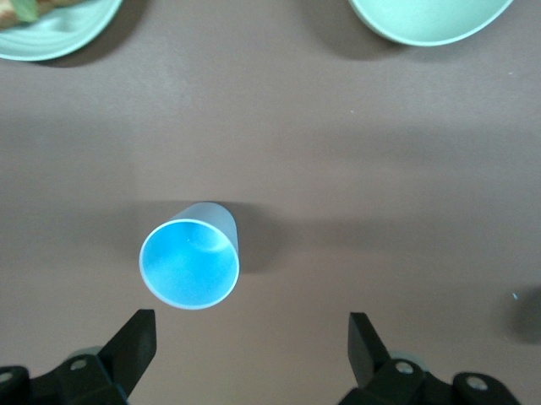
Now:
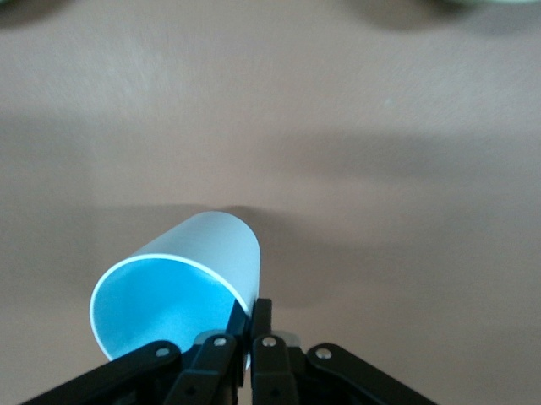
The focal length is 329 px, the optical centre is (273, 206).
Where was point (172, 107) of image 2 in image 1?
[193, 118]
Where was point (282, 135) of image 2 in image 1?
[274, 137]
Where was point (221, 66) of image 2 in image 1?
[228, 88]
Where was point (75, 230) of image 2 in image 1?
[122, 210]
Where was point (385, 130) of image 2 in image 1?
[351, 132]
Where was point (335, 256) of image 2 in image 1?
[316, 228]
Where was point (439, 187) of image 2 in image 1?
[394, 175]
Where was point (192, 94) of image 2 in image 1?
[208, 108]
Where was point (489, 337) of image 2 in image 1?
[440, 292]
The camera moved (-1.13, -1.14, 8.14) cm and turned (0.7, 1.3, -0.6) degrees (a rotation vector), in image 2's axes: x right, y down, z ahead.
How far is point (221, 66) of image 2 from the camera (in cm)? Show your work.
Match in image 1: (228, 88)
Lens distortion: small
Without the rotation = (228, 88) rotated by (-0.7, -1.3, 0.6) degrees = (222, 92)
Shift in y = 92 - 66 = 26 px
Pixels from centre = 92 - 206 = -114 px
Depth = (focal length * move down - pixels from centre * move ahead) / shift = (329 * (-1.14) - (-114) * 8.14) / 26 = (-375.06 - (-927.96)) / 26 = 552.9 / 26 = 21.3 cm
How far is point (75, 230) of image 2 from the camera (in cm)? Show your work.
Match in image 1: (122, 210)
Lens distortion: small
Without the rotation = (122, 210) rotated by (-0.7, -1.3, 0.6) degrees = (113, 212)
Shift in x = 113 - 75 = 38 px
Pixels from centre = 113 - 273 = -160 px
Depth = (focal length * move right - pixels from centre * move ahead) / shift = (329 * (-1.13) - (-160) * 8.14) / 38 = (-371.77 - (-1302.4)) / 38 = 930.63 / 38 = 24.5 cm
